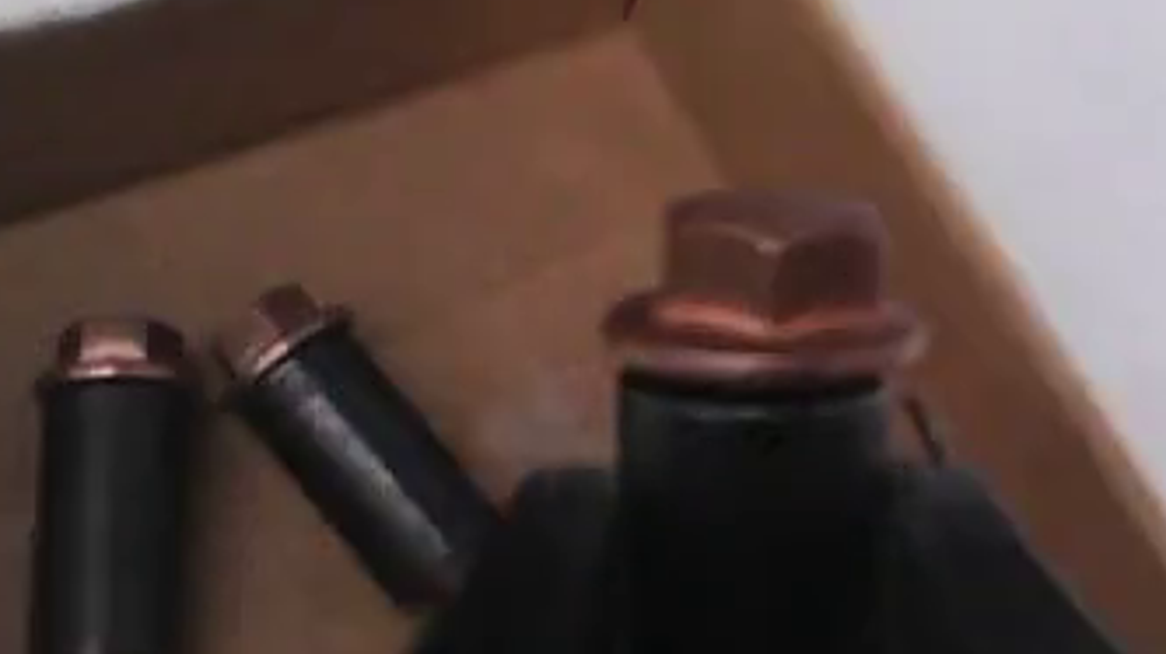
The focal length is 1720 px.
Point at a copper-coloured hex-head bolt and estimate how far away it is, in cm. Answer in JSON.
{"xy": [772, 295], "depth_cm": 10.3}
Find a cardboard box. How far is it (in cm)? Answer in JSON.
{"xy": [435, 120], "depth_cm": 26.0}
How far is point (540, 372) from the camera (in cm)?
24.4
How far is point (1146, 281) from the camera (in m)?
0.28
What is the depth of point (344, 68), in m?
0.24
